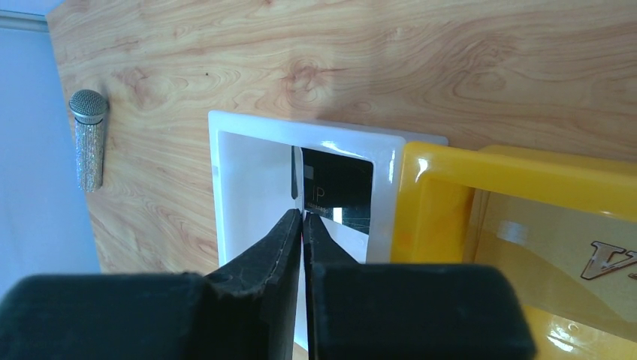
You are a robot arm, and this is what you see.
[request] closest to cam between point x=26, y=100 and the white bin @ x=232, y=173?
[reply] white bin @ x=232, y=173
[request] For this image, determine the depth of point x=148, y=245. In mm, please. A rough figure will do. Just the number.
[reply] 538
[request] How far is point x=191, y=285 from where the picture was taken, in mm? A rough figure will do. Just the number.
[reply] 36
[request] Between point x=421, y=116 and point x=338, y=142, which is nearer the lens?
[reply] point x=338, y=142
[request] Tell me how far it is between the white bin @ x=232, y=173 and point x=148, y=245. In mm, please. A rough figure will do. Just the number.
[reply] 433
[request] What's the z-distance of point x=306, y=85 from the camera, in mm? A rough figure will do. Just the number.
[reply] 235
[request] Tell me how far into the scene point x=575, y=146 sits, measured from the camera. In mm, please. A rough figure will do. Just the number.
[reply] 139
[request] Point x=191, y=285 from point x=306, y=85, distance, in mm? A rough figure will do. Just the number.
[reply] 214
